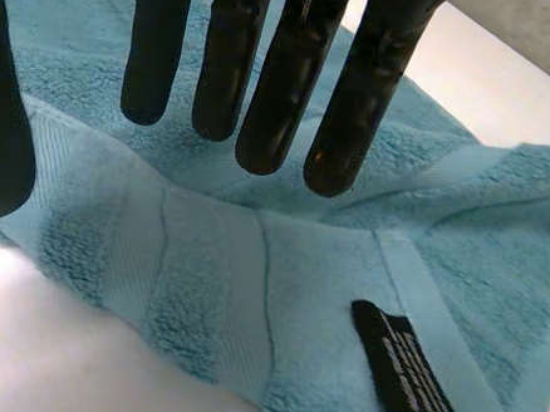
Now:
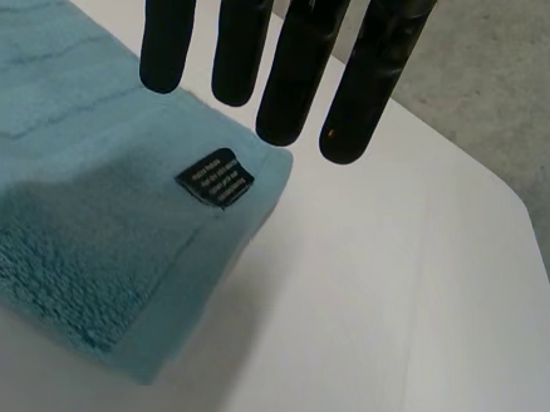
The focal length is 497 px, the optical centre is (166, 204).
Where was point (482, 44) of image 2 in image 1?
out of view
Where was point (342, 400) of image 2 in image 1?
out of view
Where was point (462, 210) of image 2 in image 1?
out of view
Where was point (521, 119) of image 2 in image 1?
out of view
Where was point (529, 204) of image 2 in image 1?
out of view
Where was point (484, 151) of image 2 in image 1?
out of view
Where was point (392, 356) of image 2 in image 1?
out of view
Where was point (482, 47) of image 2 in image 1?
out of view
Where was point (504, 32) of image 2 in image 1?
out of view
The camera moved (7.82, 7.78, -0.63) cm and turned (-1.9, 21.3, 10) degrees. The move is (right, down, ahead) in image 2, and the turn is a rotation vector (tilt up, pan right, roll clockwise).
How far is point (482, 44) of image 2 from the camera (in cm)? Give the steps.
In image 1: out of view, so can't triangulate
Depth by eye ≈ 54.0 cm
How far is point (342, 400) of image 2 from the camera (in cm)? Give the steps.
In image 1: out of view, so can't triangulate
Depth by eye ≈ 19.7 cm
